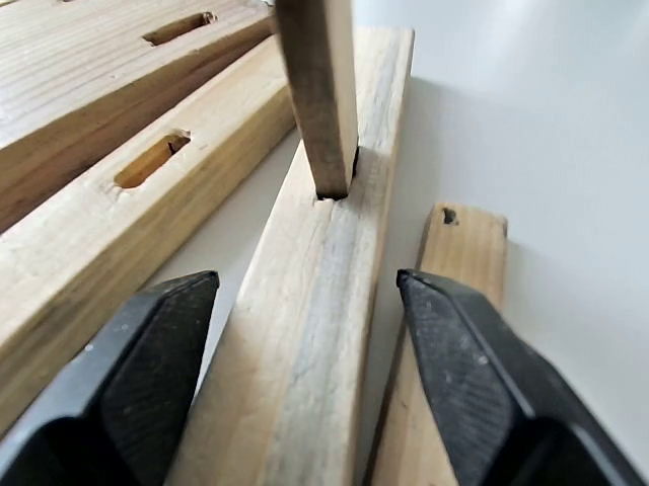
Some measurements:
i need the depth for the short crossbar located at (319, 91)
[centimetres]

6.3 cm.

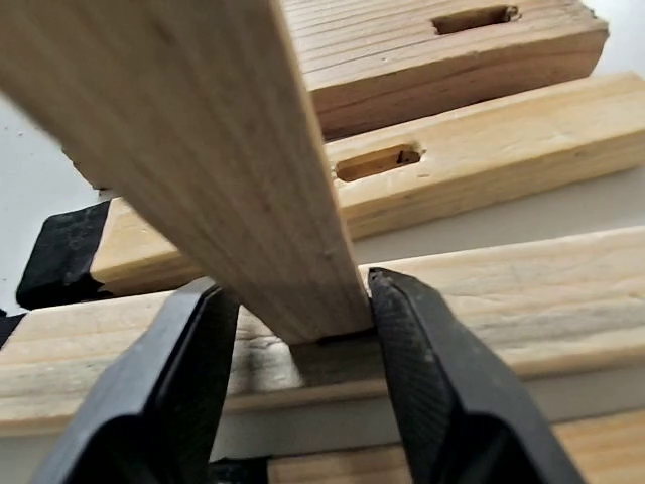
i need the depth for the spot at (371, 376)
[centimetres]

8.9 cm.

